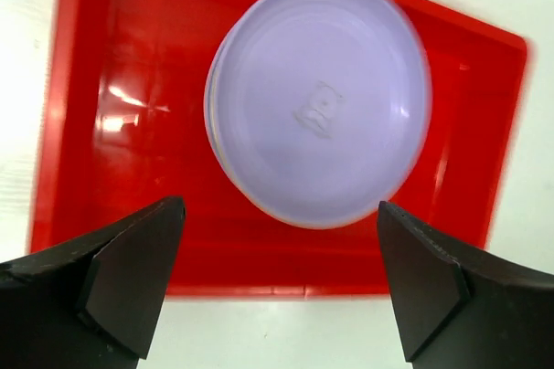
Question: Sideways, where's the lilac plate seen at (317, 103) compared to the fingertips, in mm? Positive means right.
Answer: 26

Question: If the gripper moves 300 millimeters in the direction it points, is it still short of the lilac plate, or not?
Answer: No

